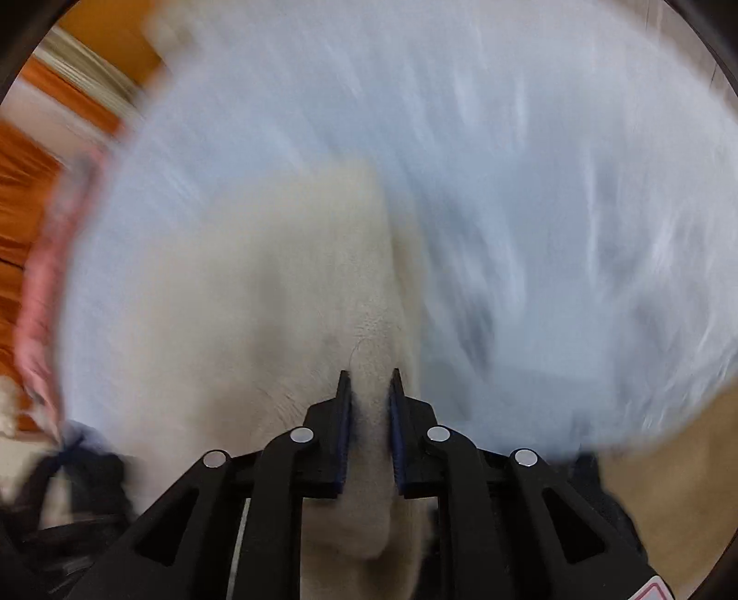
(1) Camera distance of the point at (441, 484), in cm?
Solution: The camera is 6.5 centimetres from the point at (441, 484).
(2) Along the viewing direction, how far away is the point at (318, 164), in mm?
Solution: Its depth is about 215 millimetres.
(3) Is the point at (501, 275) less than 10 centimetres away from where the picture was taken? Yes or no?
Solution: no
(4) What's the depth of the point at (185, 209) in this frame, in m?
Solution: About 0.277 metres.
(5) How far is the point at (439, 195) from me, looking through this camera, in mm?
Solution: The camera is 175 millimetres from the point at (439, 195).
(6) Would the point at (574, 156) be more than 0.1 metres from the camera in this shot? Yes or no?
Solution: yes
